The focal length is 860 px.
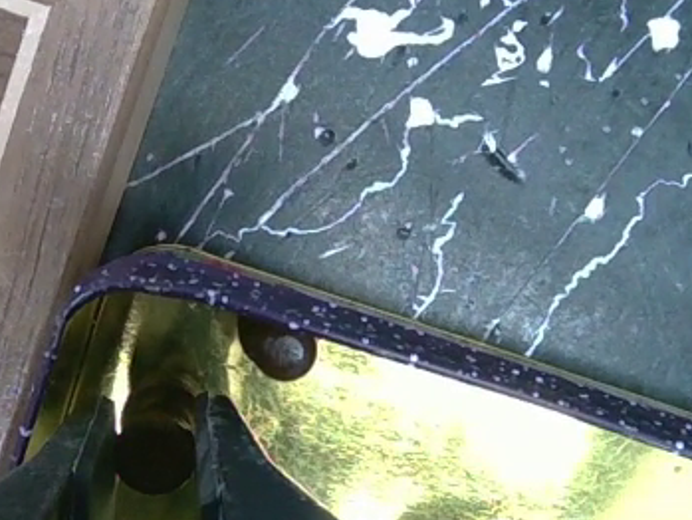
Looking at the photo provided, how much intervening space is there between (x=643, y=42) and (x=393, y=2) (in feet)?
0.162

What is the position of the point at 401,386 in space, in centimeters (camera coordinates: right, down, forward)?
(1.0, 2.5, 17.4)

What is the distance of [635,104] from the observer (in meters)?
0.183

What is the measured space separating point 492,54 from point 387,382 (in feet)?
0.222

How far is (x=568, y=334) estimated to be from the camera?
0.605 feet

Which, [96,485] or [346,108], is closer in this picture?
[96,485]

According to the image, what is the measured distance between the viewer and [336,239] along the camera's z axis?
17.8 cm

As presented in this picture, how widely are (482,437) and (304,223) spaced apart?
0.056 metres

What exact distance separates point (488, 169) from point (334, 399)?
2.18 inches

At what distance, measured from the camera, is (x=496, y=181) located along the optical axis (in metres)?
0.181

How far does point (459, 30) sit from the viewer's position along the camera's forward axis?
0.178m

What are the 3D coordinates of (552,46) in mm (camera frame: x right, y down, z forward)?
(39, -42, 180)

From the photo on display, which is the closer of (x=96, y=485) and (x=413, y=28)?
(x=96, y=485)

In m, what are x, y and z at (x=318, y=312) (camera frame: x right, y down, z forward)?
(-0.005, 0.008, 0.132)

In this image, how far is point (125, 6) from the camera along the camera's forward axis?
0.477ft

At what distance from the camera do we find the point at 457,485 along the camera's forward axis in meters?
0.178

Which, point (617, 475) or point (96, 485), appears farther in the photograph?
point (617, 475)

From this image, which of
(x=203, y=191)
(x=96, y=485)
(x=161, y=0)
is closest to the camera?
(x=96, y=485)

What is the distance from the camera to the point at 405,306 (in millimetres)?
180

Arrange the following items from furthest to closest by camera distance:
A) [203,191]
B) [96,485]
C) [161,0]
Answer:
[203,191] > [161,0] > [96,485]

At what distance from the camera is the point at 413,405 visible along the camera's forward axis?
6.90 inches

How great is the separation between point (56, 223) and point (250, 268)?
41 mm

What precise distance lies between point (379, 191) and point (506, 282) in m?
0.032
